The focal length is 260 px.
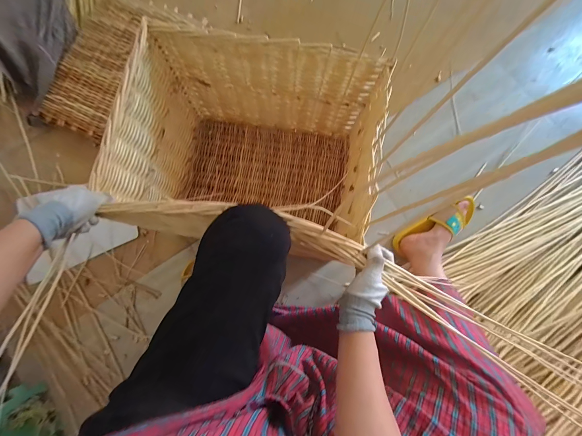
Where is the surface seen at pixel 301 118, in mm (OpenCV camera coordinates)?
(31, -294, 772)

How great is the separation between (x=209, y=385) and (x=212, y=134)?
0.70m

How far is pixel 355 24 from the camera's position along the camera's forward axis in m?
0.90

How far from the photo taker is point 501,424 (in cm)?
37.7

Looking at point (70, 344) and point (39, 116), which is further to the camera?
point (39, 116)

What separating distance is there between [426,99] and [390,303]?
2.193ft

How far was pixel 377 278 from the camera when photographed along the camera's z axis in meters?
0.42

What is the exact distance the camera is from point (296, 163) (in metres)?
0.82

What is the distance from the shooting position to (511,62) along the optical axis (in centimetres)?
90.0

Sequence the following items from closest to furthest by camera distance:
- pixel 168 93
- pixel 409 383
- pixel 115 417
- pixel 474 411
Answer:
1. pixel 115 417
2. pixel 474 411
3. pixel 409 383
4. pixel 168 93

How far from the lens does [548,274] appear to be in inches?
28.64

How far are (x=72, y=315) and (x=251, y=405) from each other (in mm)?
667

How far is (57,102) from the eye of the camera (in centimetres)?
82.6

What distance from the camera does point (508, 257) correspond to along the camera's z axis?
734 millimetres

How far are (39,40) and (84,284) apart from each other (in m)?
0.78

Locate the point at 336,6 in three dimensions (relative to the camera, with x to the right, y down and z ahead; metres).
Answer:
(0.161, -0.743, 0.920)

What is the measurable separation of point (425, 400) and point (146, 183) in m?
0.70

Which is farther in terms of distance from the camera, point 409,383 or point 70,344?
point 70,344

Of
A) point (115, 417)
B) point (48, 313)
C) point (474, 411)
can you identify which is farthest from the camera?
point (48, 313)

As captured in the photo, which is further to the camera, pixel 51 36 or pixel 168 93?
pixel 51 36

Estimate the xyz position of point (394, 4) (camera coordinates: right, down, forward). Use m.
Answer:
(0.355, -0.729, 0.895)

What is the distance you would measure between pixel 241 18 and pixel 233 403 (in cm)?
111.8

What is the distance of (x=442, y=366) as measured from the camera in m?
0.45
